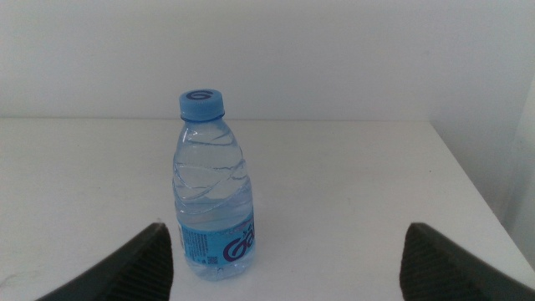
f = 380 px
The straight-line distance between the gripper tips and the bottle at (213, 192) is 17.4 cm.
